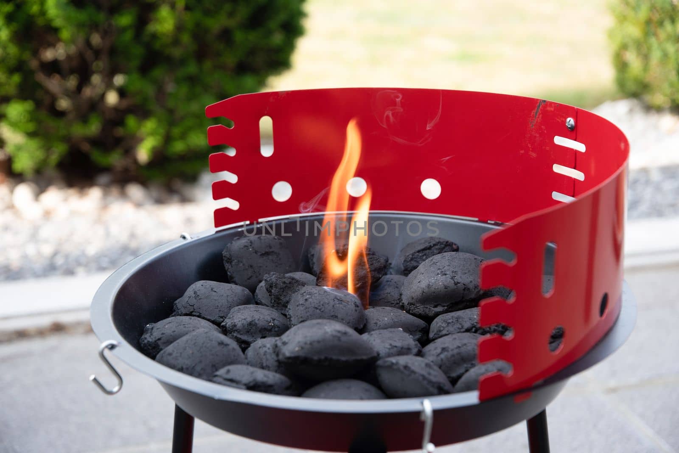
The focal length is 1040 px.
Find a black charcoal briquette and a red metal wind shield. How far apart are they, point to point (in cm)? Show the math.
Black charcoal briquette: at (324, 350), depth: about 58.1 cm
Red metal wind shield: at (470, 180), depth: about 76.9 cm
Offset across the image: about 14.7 cm
Depth offset = 76.9 - 58.1 = 18.8 cm
Total distance = sqrt(offset across the image^2 + depth offset^2) = sqrt(14.7^2 + 18.8^2) = 23.9 cm
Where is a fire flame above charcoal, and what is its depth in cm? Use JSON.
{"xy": [341, 216], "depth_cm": 77.1}
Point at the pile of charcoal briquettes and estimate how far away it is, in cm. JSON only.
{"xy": [332, 324], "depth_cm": 59.8}
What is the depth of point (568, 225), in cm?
54.2
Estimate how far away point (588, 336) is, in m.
0.58
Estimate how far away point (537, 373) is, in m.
0.56
